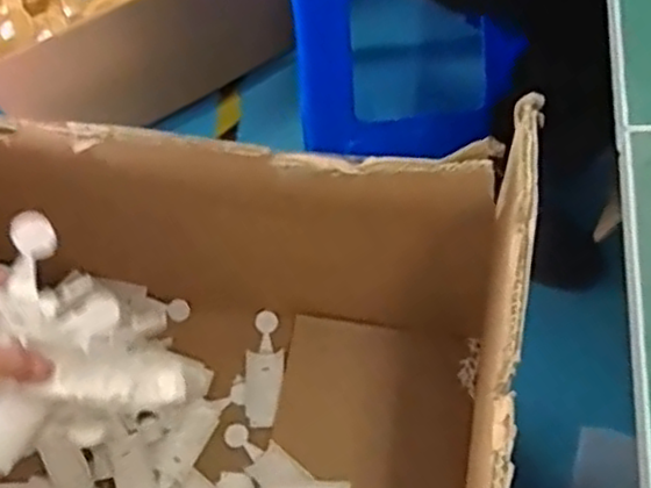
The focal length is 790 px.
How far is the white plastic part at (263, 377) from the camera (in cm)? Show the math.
Edge pixels: (269, 311), (257, 429)
True size ~ 13.1 cm
Size in the image = sqrt((269 - 257)**2 + (429 - 311)**2) = 119 px
Depth = focal length * true size / size in the image = 790 * 13.1 / 119 = 87.0 cm
